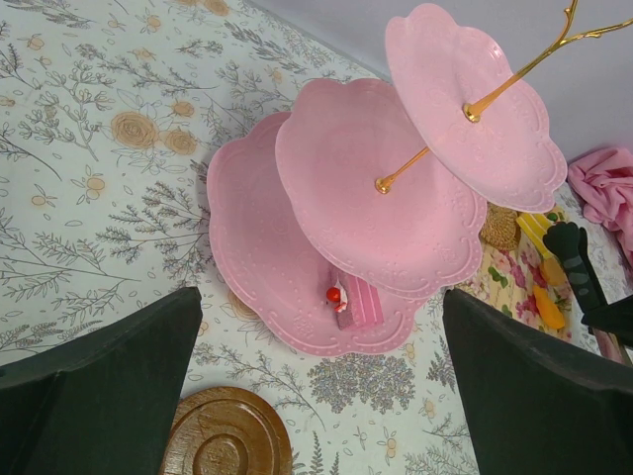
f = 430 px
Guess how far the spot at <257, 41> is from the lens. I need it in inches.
Around 20.0 inches.
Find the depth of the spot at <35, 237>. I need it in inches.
Around 12.3 inches.
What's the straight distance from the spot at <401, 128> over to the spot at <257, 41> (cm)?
Around 23.4 centimeters.
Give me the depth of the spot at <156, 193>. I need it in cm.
37.3 centimeters from the camera.
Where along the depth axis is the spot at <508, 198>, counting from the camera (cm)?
24.8 centimeters, roughly.
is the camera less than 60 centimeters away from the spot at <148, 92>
Yes.
